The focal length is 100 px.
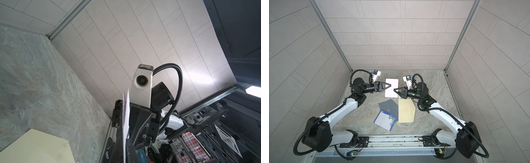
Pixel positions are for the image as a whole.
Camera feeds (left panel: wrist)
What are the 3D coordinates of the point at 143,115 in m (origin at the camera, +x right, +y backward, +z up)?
(0.024, -0.175, -0.058)

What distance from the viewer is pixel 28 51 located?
1.411ft

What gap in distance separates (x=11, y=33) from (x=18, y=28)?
94mm

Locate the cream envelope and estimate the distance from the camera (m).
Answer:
(33,148), 0.259 m

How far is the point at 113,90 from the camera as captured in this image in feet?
2.53

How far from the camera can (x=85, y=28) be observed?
0.67m

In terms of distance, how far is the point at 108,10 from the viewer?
64.9cm

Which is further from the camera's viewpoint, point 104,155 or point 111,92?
point 111,92

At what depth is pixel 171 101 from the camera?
259 millimetres

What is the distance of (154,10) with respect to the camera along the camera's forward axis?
65.8 centimetres

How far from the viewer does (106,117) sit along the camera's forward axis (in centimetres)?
71.6

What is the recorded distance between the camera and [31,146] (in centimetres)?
25.7

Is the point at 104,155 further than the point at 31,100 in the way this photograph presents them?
Yes

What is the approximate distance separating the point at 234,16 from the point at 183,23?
2.35m

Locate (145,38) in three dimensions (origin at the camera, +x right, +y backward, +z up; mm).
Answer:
(101, -695, 283)

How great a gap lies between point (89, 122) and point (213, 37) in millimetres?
961

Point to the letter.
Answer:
(126,107)

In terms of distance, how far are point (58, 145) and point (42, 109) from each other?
0.14 metres

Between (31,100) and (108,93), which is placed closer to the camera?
(31,100)
